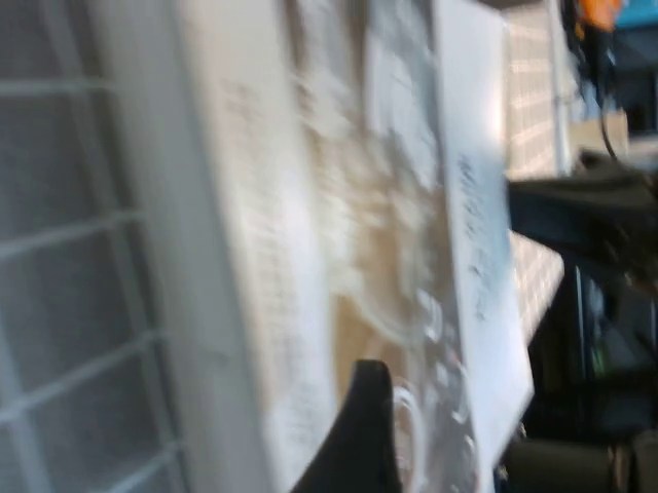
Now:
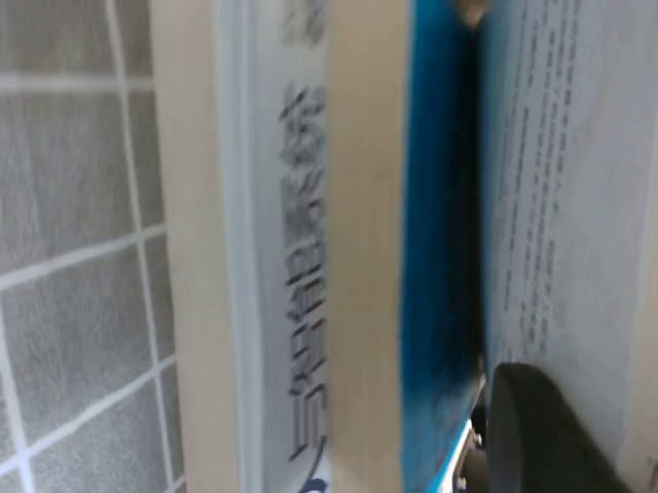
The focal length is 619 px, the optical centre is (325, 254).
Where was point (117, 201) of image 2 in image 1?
[86, 188]
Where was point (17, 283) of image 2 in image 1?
out of view
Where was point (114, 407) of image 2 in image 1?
[96, 370]
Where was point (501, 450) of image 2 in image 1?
on the gripper
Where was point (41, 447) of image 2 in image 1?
[25, 401]
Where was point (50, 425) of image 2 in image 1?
[33, 383]
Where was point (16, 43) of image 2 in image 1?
out of view
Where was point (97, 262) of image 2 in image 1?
[68, 242]
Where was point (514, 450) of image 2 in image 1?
on the gripper
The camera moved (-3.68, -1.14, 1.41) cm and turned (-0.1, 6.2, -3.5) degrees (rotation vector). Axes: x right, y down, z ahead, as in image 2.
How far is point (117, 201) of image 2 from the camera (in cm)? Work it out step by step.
Same point in image 1: (86, 188)
Lens distortion: small
Corrected for the turn = (86, 188) rotated by (0.1, -6.2, 3.5) degrees = (10, 166)
Parallax in x = 10 − 117 = -107 px
Pixels from centre = 10 − 325 = -315 px
Depth = (focal length × move right − pixels from centre × move ahead) ÷ parallax = (619 × (-3.68) − (-315) × 1.41) ÷ (-107) = (-2277.92 − (-444.15)) ÷ (-107) = -1833.77 ÷ (-107) = 17.1 cm
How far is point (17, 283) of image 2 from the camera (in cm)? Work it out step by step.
Same point in image 1: out of view, so can't triangulate
Depth by eye ≈ 14.5 cm
